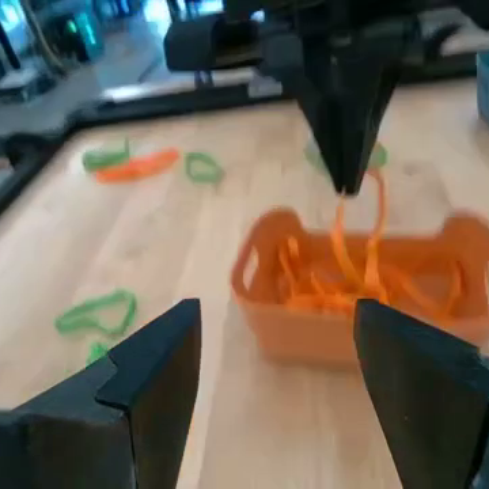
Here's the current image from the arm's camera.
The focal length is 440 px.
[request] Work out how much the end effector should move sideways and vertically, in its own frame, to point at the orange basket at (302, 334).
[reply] right by 1.0 inches / down by 3.1 inches
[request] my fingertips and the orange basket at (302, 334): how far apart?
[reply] approx. 6.0 inches
